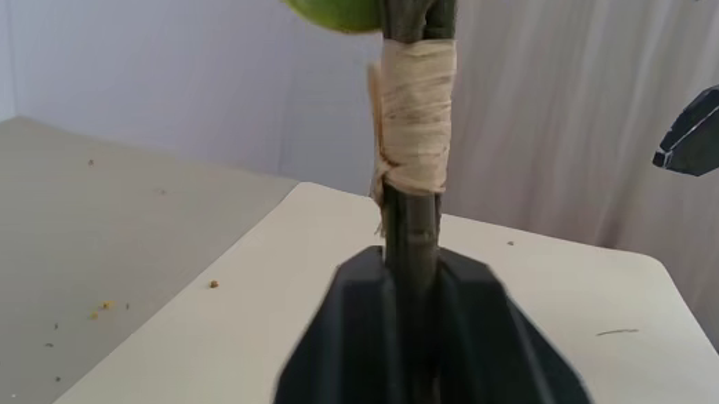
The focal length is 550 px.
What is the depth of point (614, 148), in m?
1.06
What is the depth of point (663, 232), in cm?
106.8
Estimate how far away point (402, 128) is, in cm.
8.5
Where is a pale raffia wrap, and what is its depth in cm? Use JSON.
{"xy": [413, 122], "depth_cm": 8.4}
